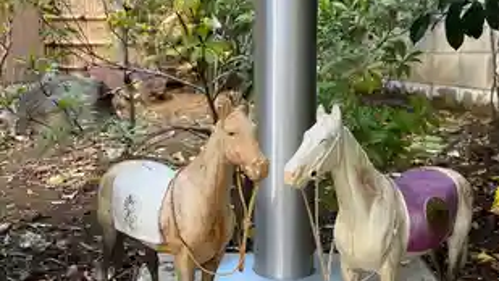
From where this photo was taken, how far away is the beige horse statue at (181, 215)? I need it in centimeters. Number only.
111.9

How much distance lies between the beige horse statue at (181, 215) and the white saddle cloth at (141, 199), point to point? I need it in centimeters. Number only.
5.9

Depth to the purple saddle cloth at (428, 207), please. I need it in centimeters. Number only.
112.7

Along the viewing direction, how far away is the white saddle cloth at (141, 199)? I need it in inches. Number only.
45.3

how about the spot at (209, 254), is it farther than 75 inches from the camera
No.

